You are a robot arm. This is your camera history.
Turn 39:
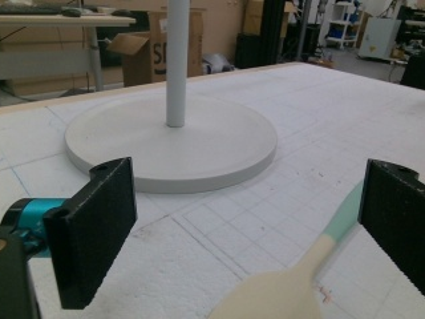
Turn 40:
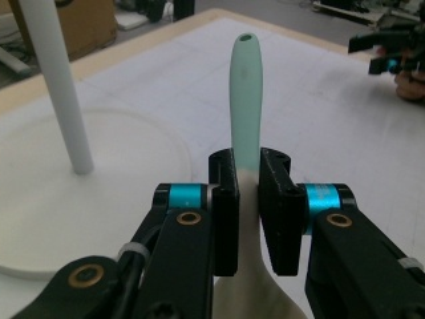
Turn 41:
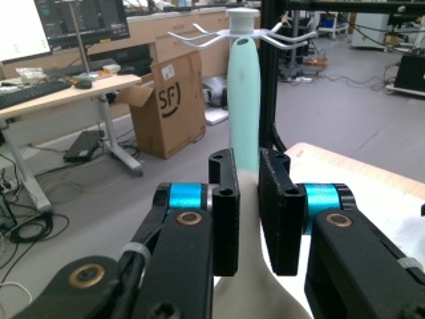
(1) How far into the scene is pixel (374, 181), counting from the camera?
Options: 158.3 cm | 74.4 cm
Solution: 74.4 cm
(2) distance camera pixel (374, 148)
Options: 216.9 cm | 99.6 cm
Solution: 216.9 cm
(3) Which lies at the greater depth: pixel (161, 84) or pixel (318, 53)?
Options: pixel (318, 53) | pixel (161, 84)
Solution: pixel (318, 53)
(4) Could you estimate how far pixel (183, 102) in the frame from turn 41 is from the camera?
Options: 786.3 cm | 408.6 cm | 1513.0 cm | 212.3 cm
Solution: 212.3 cm
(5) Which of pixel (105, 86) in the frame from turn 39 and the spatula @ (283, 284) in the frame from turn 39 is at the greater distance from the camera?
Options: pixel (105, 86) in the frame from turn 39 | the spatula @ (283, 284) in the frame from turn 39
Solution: pixel (105, 86) in the frame from turn 39
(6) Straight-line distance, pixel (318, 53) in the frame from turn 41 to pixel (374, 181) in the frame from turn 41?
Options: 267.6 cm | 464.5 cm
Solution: 464.5 cm
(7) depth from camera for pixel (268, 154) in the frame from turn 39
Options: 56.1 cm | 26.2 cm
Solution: 26.2 cm
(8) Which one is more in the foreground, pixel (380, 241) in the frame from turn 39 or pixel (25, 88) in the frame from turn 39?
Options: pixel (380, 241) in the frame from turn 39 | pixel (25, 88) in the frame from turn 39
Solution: pixel (380, 241) in the frame from turn 39
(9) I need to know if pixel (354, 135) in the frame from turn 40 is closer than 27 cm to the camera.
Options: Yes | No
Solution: No
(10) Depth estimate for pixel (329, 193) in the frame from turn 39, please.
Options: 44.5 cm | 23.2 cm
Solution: 23.2 cm
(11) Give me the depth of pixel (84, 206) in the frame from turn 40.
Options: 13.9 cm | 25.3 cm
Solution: 25.3 cm
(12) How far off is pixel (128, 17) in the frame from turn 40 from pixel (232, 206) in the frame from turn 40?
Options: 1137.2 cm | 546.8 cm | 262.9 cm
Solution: 262.9 cm
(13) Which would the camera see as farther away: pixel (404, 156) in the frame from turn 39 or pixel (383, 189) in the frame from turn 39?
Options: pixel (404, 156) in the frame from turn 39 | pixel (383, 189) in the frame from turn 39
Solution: pixel (404, 156) in the frame from turn 39
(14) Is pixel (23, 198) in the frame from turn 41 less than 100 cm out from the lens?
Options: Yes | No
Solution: No
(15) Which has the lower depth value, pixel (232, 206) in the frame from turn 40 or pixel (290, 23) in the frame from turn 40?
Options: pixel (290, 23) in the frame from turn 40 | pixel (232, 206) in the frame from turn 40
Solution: pixel (232, 206) in the frame from turn 40
